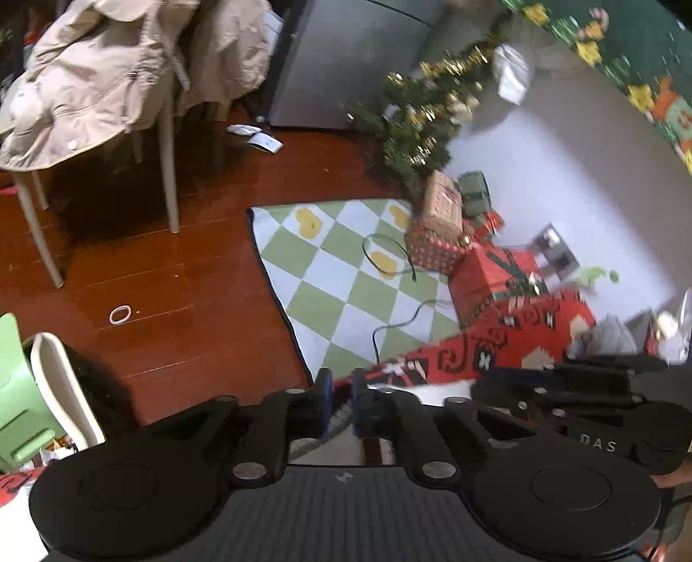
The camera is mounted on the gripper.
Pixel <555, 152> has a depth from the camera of 31.0 in.
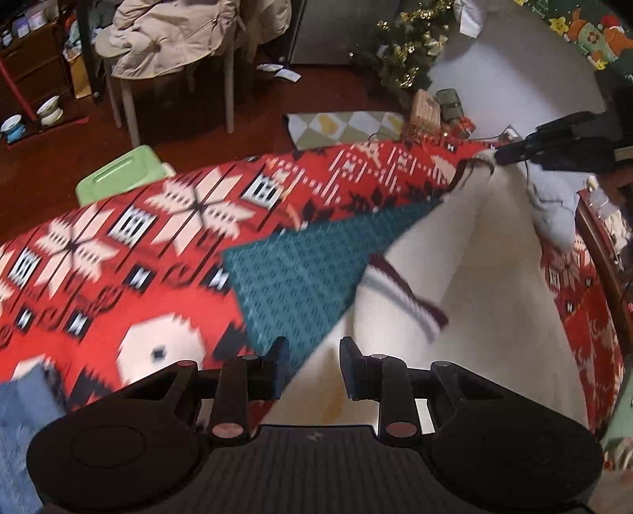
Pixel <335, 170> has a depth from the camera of 11.8 in.
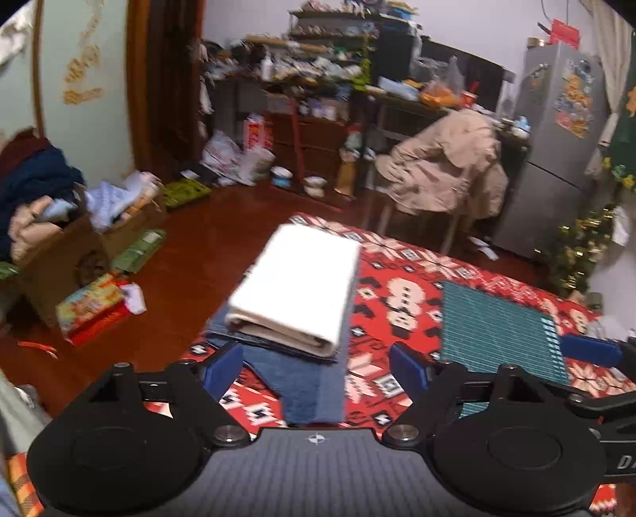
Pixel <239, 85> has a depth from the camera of 76.5 in.
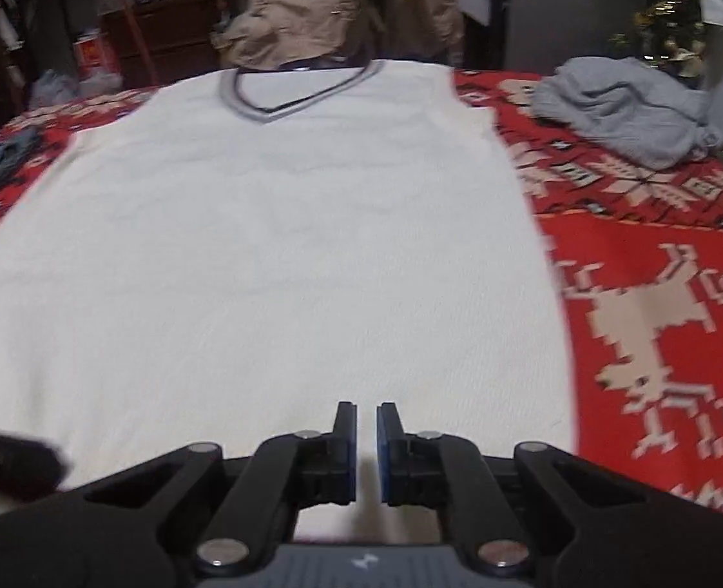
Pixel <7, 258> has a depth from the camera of 10.0 in.
